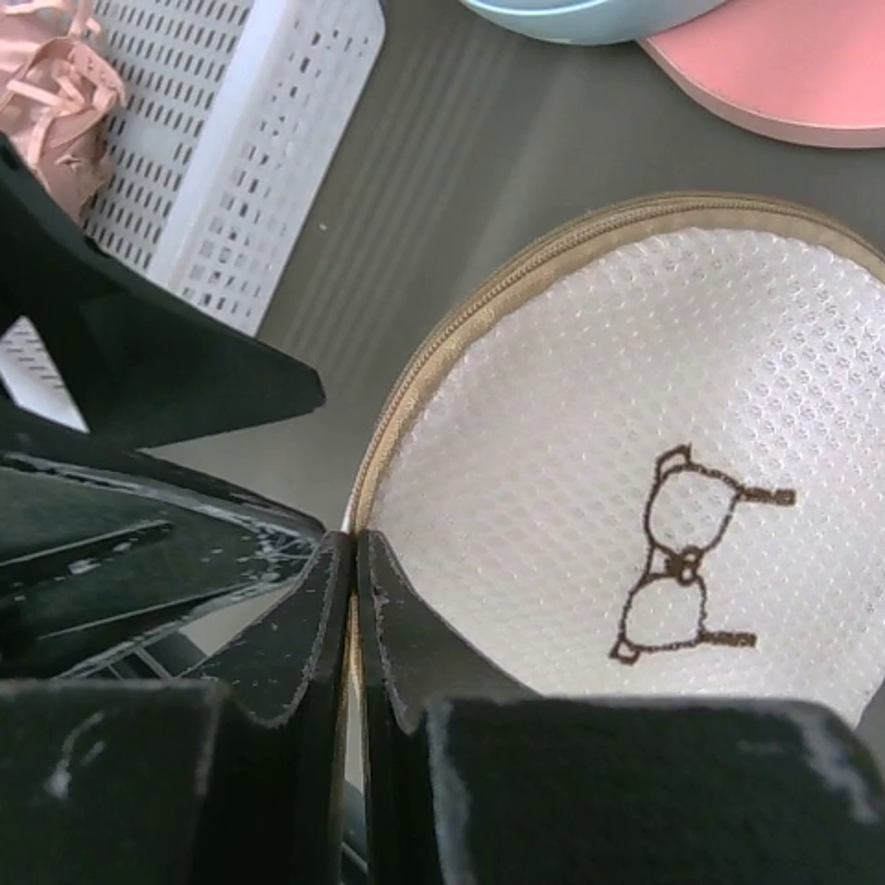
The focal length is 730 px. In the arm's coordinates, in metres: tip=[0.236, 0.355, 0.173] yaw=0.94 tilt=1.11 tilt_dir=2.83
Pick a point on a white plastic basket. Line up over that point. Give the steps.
White plastic basket: pixel (246, 87)
Going straight down, the gripper lands at: (575, 549)
Gap right in the picture ≈ -0.078 m
Gap up in the picture ≈ 0.159 m
Picture right, in the arm's axes = (cos(yaw), sin(yaw)) = (cos(0.94), sin(0.94)) = (0.590, 0.808)
Picture up, in the arm's axes = (-sin(yaw), cos(yaw)) = (-0.808, 0.590)
Move = gap right × picture right + gap up × picture up = -0.078 × (0.590, 0.808) + 0.159 × (-0.808, 0.590) = (-0.174, 0.031) m
New position = tip + move = (0.236, 0.355) + (-0.174, 0.031) = (0.062, 0.386) m
Length of the move = √((-0.174)² + 0.031²) = 0.177 m
Already lined up (within 0.02 m)? 0.177 ≥ 0.02, so no
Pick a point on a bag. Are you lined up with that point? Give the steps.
Bag: pixel (28, 78)
Going straight down, the gripper lands at: (575, 549)
Gap right in the picture ≈ -0.299 m
Gap up in the picture ≈ 0.275 m
Picture right, in the arm's axes = (cos(yaw), sin(yaw)) = (cos(0.94), sin(0.94)) = (0.590, 0.808)
Picture up, in the arm's axes = (-sin(yaw), cos(yaw)) = (-0.808, 0.590)
Move = gap right × picture right + gap up × picture up = -0.299 × (0.590, 0.808) + 0.275 × (-0.808, 0.590) = (-0.399, -0.079) m
New position = tip + move = (0.236, 0.355) + (-0.399, -0.079) = (-0.163, 0.276) m
Length of the move = √((-0.399)² + (-0.079)²) = 0.407 m
Lined up (within 0.02 m)? 0.407 ≥ 0.02, so no
